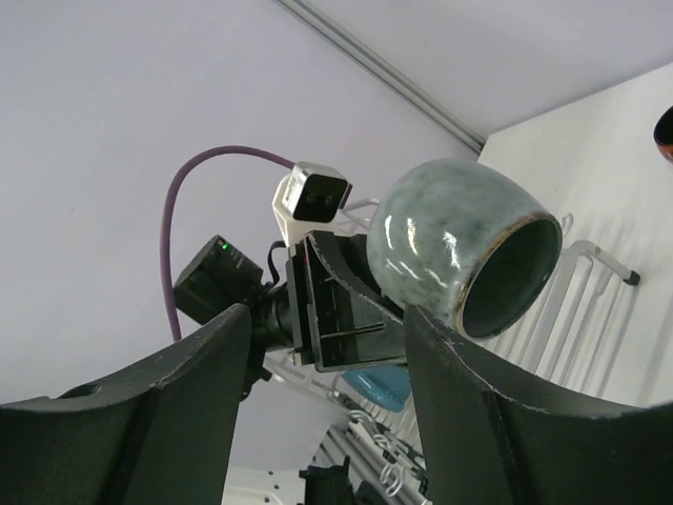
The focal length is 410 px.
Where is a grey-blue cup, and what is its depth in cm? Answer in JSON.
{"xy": [464, 246], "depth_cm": 19.2}
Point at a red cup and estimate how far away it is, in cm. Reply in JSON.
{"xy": [665, 126], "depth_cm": 46.5}
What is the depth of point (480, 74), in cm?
78.7
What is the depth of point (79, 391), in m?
0.073
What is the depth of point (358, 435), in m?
0.790
